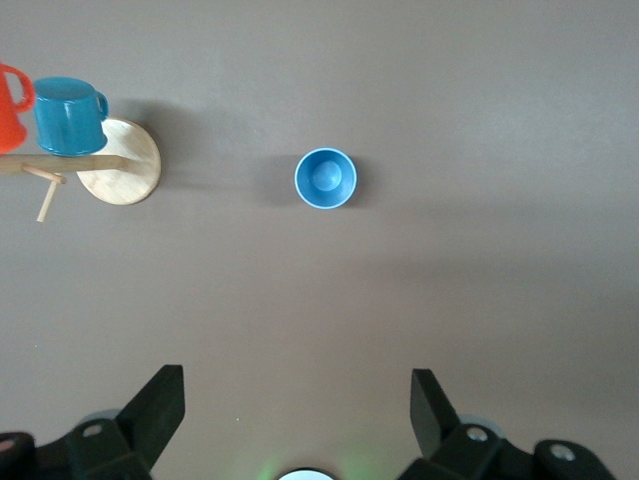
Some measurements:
Seen from the camera, the point at x=526, y=84 lies at a depth of 56.1 cm.
Seen from the camera, the point at x=558, y=406 lies at a depth of 68.1 cm.
Seen from the camera, the point at x=607, y=123 lies at a depth of 57.3 cm.
Seen from the camera, the point at x=527, y=324 lies at a depth of 64.7 cm.
Seen from the camera, the point at x=427, y=410 lies at a depth of 12.4 cm.
Seen from the camera, the point at x=615, y=97 lies at a depth of 56.5 cm.
